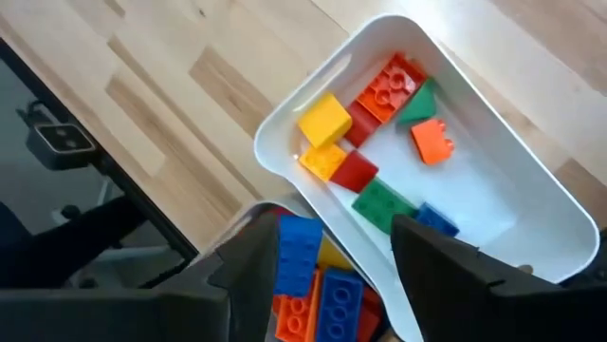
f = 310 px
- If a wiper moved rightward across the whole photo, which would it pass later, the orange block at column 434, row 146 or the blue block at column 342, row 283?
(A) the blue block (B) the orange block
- B
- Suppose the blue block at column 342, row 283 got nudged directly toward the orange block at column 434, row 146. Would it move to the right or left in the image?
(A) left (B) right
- B
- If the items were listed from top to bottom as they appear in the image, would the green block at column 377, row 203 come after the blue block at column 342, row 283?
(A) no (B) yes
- A
